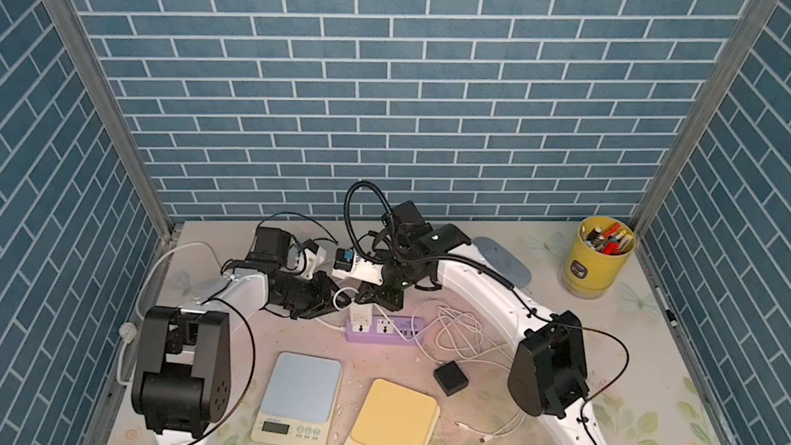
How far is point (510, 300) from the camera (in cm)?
67.2
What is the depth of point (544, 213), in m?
1.252
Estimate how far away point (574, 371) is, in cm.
66.8
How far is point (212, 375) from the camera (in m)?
0.548
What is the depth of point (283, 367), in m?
0.953
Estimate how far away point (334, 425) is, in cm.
91.0
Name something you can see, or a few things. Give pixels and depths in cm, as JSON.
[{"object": "white USB charging cable", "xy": [442, 331], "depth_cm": 101.7}, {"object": "yellow pen cup", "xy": [598, 256], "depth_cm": 100.5}, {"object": "purple power strip", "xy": [385, 329], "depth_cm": 100.8}, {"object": "blue pencil case", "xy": [515, 273], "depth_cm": 113.1}, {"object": "blue electronic kitchen scale", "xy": [298, 401], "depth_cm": 90.8}]
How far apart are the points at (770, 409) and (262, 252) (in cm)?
91.1
